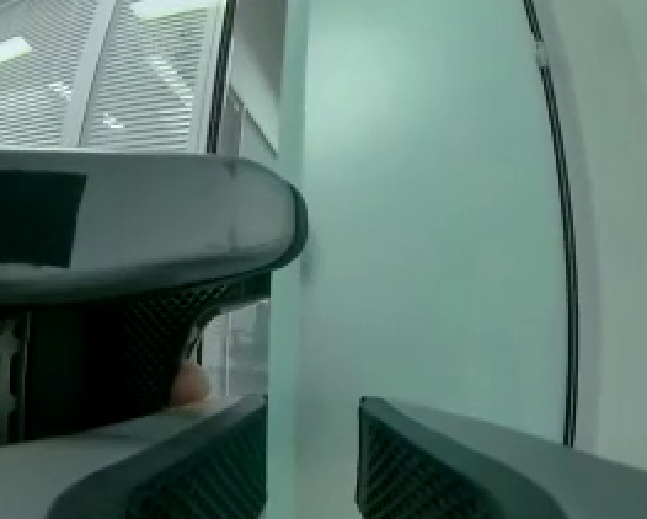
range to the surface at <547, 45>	69.1 centimeters.
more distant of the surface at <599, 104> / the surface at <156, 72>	The surface at <156, 72>.
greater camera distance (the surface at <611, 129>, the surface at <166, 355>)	The surface at <611, 129>.
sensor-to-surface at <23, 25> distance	101.6 centimeters.
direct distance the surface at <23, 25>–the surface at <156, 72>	77.5 centimeters.
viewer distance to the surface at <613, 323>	62.6 centimeters.
